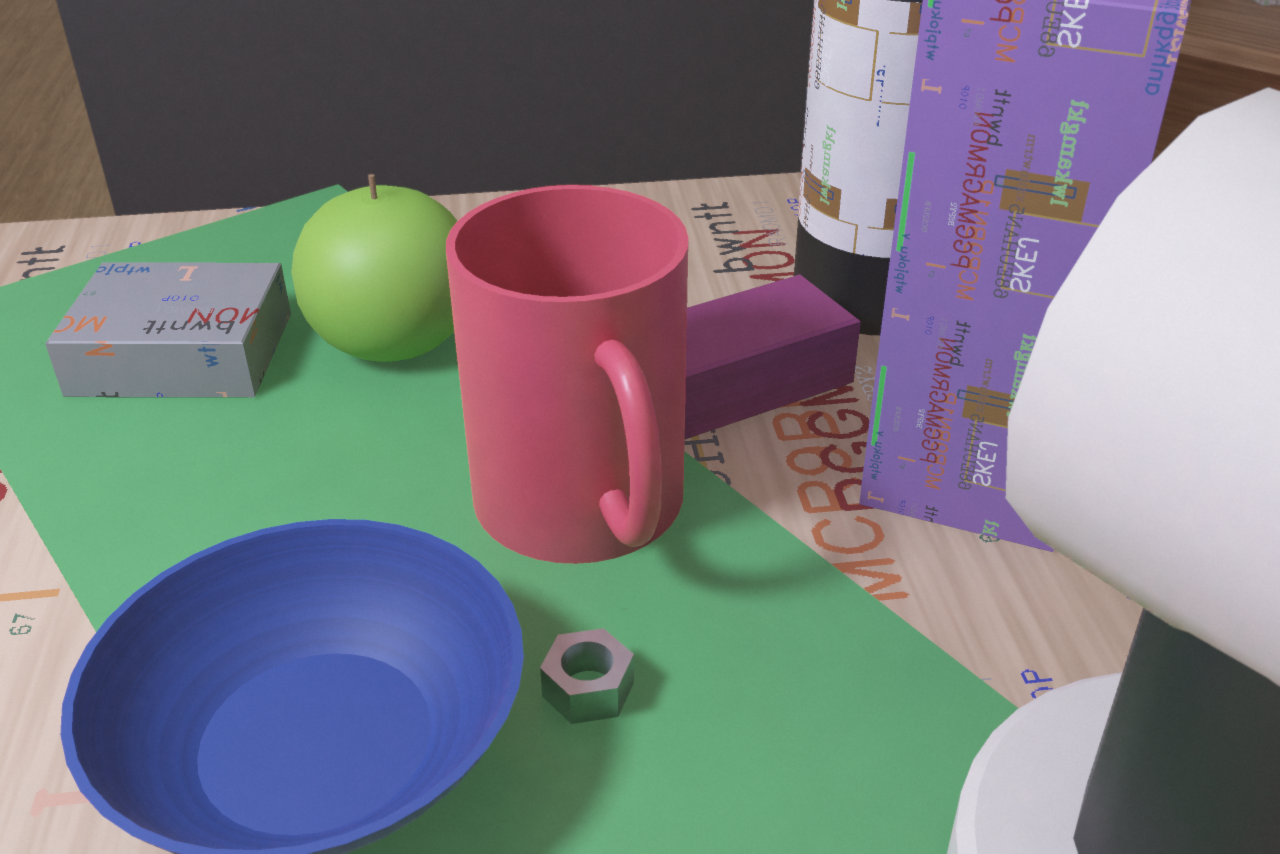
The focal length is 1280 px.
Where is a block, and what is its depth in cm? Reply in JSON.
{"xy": [764, 352], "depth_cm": 50.9}
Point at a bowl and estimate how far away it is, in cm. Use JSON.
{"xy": [293, 690], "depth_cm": 40.5}
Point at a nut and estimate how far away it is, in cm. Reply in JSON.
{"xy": [590, 693], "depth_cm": 39.2}
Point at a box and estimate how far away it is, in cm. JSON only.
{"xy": [171, 330], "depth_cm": 53.0}
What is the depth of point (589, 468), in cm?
43.2
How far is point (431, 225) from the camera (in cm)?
52.7
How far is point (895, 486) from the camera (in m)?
0.472
